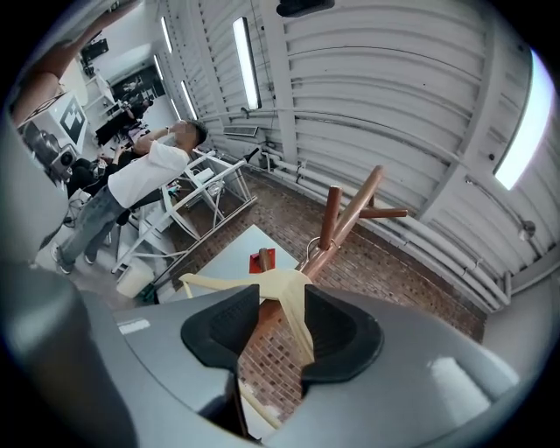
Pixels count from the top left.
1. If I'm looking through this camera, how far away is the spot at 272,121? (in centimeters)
184.3 centimeters.
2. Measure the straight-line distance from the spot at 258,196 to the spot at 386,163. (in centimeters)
182.4 centimeters.
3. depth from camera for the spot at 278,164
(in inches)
73.7 inches.
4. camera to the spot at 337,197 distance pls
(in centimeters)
15.6 centimeters.
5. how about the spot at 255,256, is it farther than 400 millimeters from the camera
Yes.
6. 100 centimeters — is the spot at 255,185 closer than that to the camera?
No.
